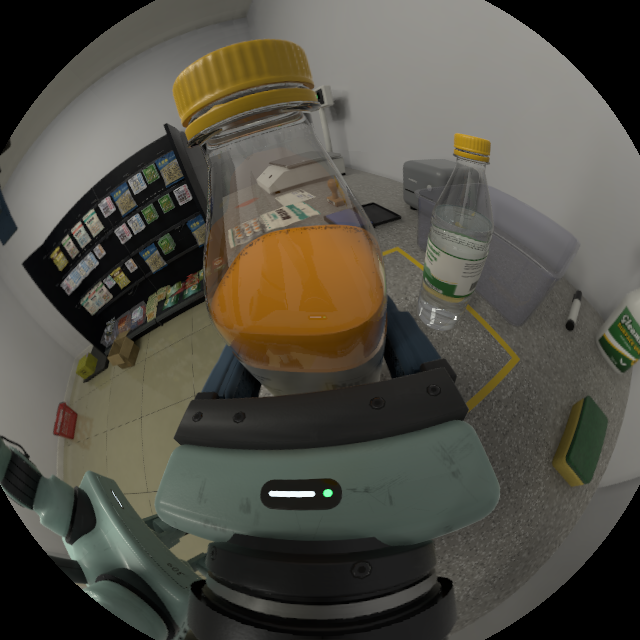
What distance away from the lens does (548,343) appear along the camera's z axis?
185mm

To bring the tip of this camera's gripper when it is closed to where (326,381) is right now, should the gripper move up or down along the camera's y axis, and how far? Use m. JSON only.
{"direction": "down", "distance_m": 0.024}

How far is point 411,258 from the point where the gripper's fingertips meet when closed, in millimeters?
266

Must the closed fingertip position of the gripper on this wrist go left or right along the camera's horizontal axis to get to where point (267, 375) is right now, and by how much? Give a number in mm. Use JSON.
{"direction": "left", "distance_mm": 22}

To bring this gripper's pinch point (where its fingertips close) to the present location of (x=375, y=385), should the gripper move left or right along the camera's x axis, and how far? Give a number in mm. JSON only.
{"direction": "right", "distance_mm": 18}

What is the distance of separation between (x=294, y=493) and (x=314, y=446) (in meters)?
0.015

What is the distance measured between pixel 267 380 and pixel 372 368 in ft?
0.157

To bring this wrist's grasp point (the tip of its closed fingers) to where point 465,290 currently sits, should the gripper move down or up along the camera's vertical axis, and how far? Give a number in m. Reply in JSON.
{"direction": "up", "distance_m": 0.031}

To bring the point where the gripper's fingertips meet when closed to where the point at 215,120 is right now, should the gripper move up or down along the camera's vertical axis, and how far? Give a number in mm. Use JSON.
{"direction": "up", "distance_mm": 47}

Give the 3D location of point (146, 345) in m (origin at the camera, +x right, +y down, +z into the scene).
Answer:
(-1.735, 0.255, 1.674)

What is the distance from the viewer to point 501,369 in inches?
7.48

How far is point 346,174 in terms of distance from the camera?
30.36 inches

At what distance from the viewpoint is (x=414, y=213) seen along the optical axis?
1.476 feet

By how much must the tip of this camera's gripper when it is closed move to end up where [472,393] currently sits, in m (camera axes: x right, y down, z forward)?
(0.166, 0.078, 0.032)

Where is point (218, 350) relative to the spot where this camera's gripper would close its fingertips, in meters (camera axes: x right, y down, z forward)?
(-0.749, 0.224, 1.319)

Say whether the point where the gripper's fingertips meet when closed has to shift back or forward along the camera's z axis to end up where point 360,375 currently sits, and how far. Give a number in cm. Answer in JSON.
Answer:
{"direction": "back", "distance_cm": 6.7}

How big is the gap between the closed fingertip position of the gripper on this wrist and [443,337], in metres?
0.175

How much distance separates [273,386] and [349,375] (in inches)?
1.61

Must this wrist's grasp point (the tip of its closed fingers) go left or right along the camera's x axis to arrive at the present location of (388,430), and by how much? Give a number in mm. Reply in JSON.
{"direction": "right", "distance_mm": 19}

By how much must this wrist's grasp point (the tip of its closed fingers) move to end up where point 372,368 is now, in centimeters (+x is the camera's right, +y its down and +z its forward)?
(2.3, 1.9, -6.6)
